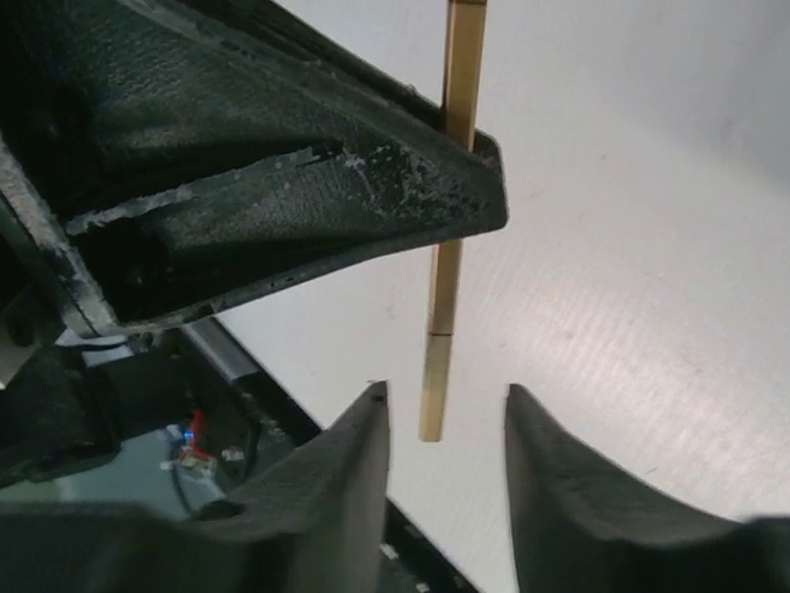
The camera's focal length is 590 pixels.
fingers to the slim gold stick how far about 3.3 inches
